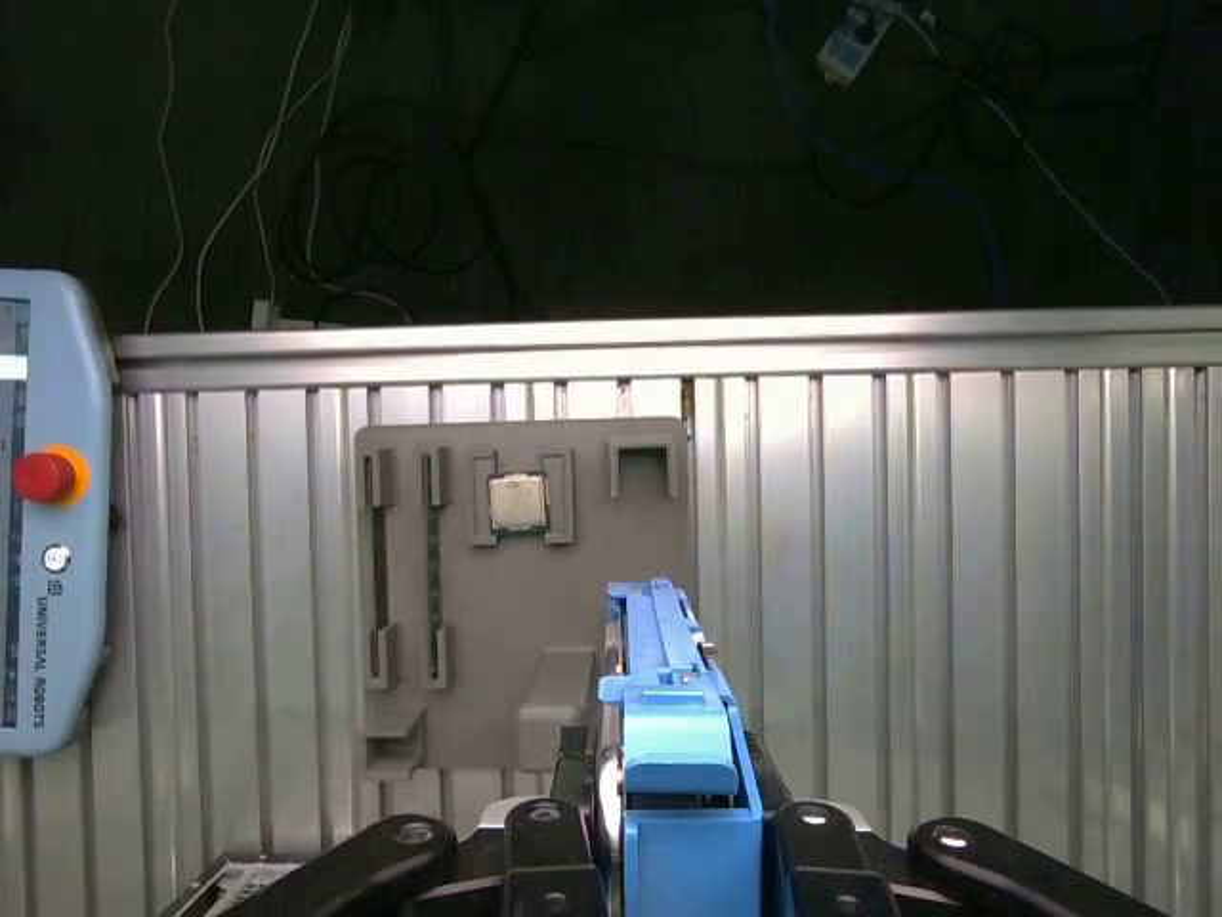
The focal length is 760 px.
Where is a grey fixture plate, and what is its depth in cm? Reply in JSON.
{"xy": [495, 633], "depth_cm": 47.0}
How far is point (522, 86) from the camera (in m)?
1.31
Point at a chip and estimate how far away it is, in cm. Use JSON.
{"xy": [520, 501], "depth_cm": 45.9}
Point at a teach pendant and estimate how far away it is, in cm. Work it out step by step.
Position in the image: (41, 593)
Edge pixels: (58, 272), (58, 747)
Apparent size = 747 - 272 = 475 px
Actual size ~ 28.9 cm
Distance = focal length * actual size / apparent size = 760 * 28.9 / 475 = 46.2 cm
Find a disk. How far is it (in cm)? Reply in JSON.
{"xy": [667, 669], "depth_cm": 15.2}
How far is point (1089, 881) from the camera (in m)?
0.10
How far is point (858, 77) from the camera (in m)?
1.30
